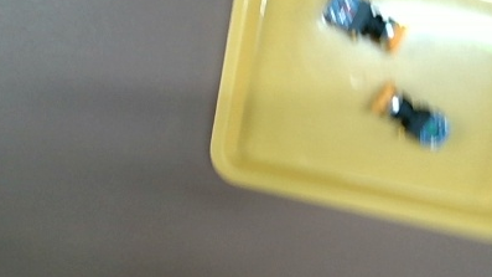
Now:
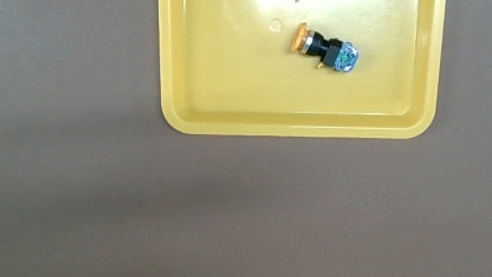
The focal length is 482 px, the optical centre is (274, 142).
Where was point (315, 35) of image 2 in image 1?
[402, 97]
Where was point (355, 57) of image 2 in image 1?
[443, 130]
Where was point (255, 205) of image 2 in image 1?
[294, 275]
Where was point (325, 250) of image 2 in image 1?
out of view
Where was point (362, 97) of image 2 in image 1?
[443, 178]
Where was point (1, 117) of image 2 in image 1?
[35, 123]
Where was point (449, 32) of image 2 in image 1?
out of view
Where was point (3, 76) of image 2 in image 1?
[44, 79]
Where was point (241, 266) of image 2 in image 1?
out of view
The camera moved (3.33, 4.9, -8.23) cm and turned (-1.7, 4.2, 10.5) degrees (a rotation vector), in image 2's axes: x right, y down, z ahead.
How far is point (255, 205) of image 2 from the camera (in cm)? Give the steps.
In image 1: (294, 275)
Lens distortion: small
Corrected for the turn = (294, 275) rotated by (1.7, -4.2, -10.5) degrees = (281, 257)
Shift in y = 257 − 205 = 52 px
Pixels from centre = 257 − 142 = 115 px
Depth = (focal length × move down − pixels from centre × move ahead) ÷ shift = (482 × 4.9 − 115 × (-8.23)) ÷ 52 = (2361.8 − (-946.45)) ÷ 52 = 3308.25 ÷ 52 = 63.6 cm
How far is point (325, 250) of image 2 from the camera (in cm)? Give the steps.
In image 1: out of view, so can't triangulate
Estimated depth ≈ 64.8 cm
